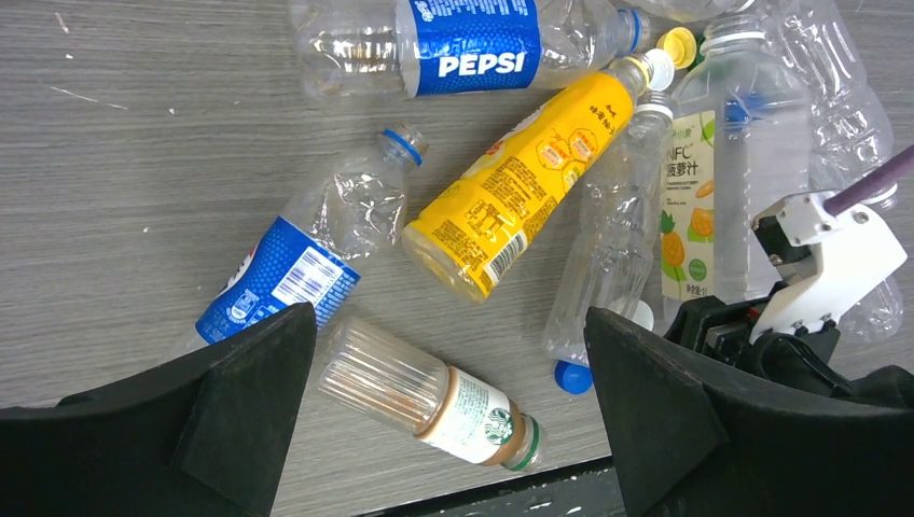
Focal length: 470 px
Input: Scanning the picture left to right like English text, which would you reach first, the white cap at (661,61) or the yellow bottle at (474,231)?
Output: the yellow bottle
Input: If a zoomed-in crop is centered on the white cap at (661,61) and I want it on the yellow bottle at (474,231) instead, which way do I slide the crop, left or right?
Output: left
